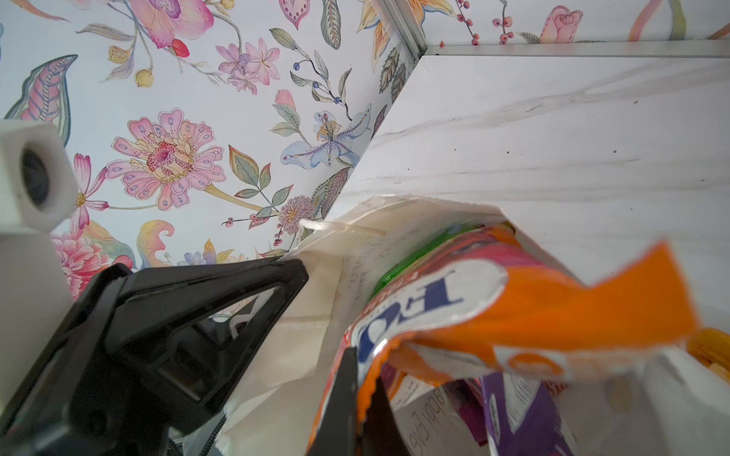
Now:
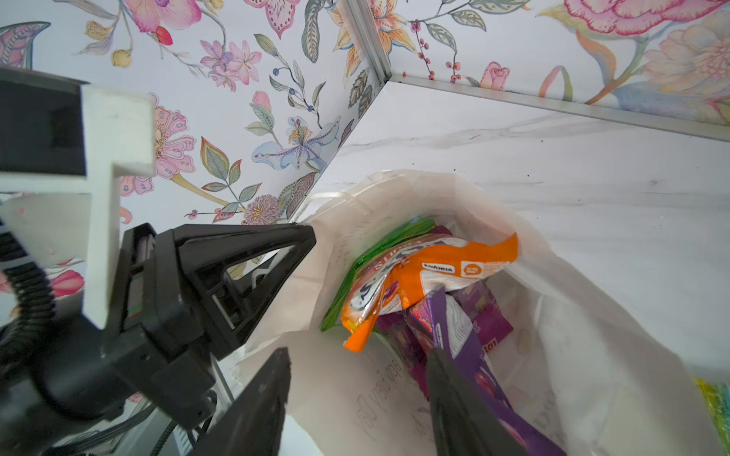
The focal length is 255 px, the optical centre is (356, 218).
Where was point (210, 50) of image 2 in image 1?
[227, 54]
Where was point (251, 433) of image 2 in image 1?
on the gripper
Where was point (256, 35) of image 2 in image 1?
[271, 30]
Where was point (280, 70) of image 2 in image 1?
[300, 64]
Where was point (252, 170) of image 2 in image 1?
[282, 172]
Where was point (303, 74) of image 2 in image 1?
[325, 63]
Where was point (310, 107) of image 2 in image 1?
[337, 99]
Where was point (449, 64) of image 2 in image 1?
[498, 21]
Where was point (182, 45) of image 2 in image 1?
[198, 55]
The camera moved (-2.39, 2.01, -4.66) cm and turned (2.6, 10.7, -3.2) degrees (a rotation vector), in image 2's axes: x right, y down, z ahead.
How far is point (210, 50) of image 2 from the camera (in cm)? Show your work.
Match in image 1: (227, 54)
Lens distortion: small, but non-square pixels can throw off triangulation
Depth ≈ 40.7 cm
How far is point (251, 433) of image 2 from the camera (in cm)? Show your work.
Match in image 1: it moves with the camera, so can't triangulate
Depth ≈ 6.4 cm
